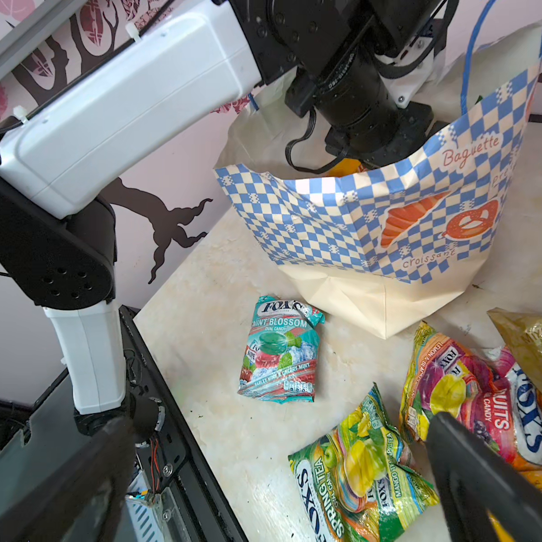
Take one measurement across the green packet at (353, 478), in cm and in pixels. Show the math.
Actual size ~ 12.4 cm
Endpoints: (305, 506), (408, 448)
Size in the image = sqrt((408 - 305)**2 + (506 - 448)**2) = 118 px
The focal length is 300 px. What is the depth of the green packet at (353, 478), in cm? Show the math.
Depth = focal length * actual size / size in the image = 300 * 12.4 / 118 = 31.5 cm
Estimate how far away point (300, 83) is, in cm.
24.9
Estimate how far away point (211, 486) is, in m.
0.421
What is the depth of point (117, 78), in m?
0.198
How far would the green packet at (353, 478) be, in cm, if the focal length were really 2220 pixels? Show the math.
Depth = focal length * actual size / size in the image = 2220 * 12.4 / 118 = 233.3 cm
